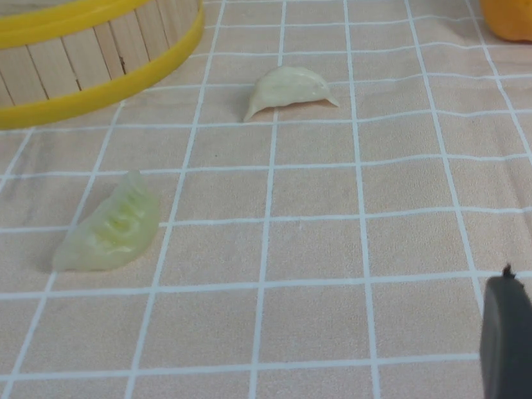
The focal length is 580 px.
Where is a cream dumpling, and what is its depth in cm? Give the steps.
Pixel: (289, 90)
Edge pixels: (250, 96), (327, 83)
Span in pixels = √((327 − 250)² + (96 − 83)²) = 78 px
True span ≈ 4.7 cm
Depth = focal length × true span ÷ span in pixels = 580 × 4.7 ÷ 78 = 34.9 cm
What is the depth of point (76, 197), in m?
0.310
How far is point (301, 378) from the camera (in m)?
0.232
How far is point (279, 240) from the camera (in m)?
0.285
